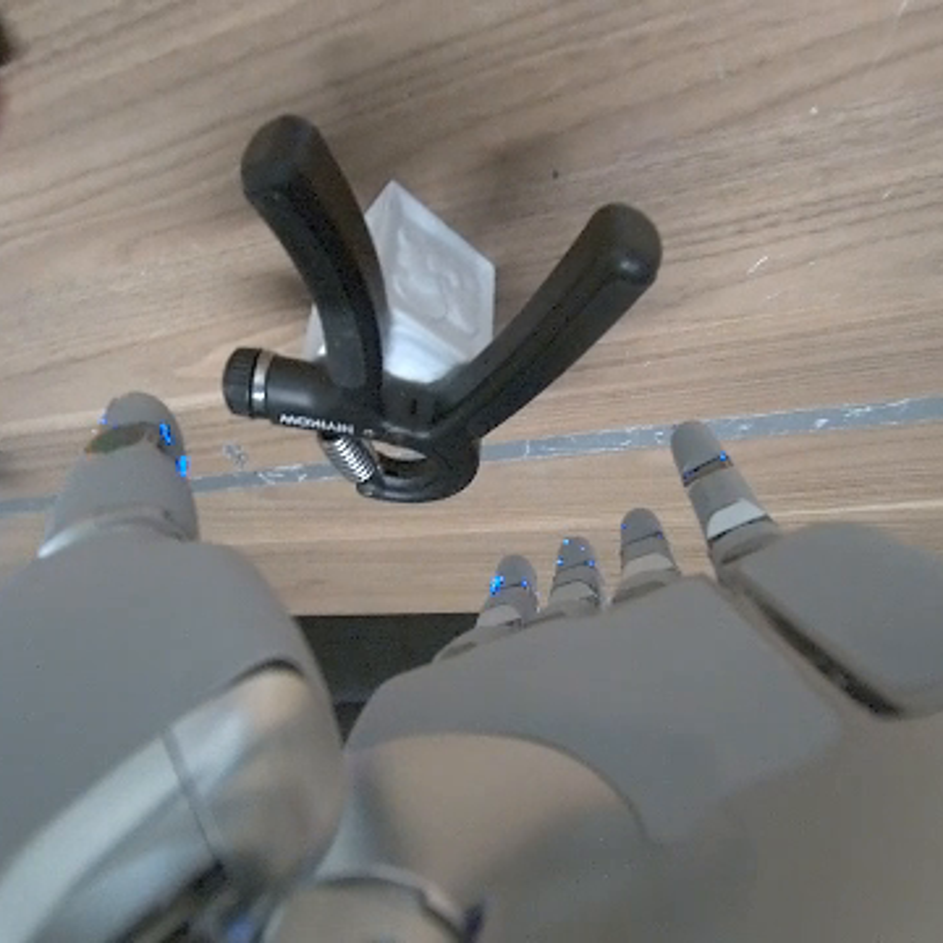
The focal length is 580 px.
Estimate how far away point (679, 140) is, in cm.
18.7
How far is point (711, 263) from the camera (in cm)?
22.3
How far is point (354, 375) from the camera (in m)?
0.175
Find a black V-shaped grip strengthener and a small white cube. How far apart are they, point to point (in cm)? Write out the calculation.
Black V-shaped grip strengthener: at (454, 428), depth ≈ 19.7 cm
Small white cube: at (425, 263), depth ≈ 20.1 cm
Gap across the image ≈ 5.3 cm
Depth gap = 20.1 - 19.7 = 0.4 cm
Straight-line distance = √(gap across the image² + depth gap²) = √(5.3² + 0.4²) = 5.3 cm
